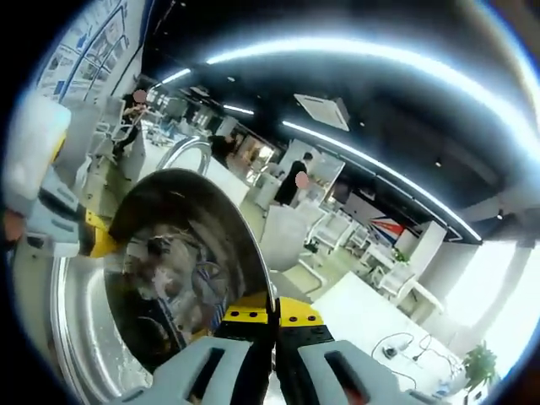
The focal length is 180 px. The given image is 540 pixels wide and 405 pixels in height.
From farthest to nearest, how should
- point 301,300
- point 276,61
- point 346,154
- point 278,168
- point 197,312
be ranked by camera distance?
point 278,168 > point 346,154 > point 276,61 > point 301,300 > point 197,312

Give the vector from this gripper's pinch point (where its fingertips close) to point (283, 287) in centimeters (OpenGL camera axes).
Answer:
(2.3, -51.5, -108.7)

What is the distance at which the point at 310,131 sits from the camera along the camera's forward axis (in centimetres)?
415.4

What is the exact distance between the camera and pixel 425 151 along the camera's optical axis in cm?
214.7

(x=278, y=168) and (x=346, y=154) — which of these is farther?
(x=278, y=168)

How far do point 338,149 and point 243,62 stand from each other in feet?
10.038

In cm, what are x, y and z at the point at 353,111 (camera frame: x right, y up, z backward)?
(133.7, 171.9, -262.7)

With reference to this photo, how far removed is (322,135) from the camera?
403.1 centimetres

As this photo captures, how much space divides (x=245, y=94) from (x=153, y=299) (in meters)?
5.030

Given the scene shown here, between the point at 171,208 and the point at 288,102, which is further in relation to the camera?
the point at 288,102

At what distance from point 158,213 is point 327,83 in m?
3.114

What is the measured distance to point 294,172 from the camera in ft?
11.423

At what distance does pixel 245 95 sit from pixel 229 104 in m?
1.093

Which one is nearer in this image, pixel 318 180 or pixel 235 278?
pixel 235 278

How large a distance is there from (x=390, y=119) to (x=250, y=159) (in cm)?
369.6

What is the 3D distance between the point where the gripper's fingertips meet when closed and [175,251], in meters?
0.105

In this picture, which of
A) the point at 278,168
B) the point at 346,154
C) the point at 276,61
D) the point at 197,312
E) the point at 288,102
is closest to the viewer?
the point at 197,312

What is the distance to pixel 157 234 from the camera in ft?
0.464

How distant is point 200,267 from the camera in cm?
13.5

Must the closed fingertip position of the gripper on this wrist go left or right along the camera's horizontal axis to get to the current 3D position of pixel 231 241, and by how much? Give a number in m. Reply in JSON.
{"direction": "left", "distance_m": 0.046}

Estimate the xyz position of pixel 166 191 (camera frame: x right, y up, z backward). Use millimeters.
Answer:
(-93, 14, -128)

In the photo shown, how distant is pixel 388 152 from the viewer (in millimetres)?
3023

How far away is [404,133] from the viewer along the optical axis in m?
2.220

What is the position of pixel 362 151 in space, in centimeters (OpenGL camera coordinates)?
(194.1, 132.8, -366.4)

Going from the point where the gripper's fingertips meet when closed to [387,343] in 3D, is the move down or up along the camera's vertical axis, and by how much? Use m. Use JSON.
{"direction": "down", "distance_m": 0.571}

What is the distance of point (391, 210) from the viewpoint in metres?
4.642

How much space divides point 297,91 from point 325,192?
92.46 inches
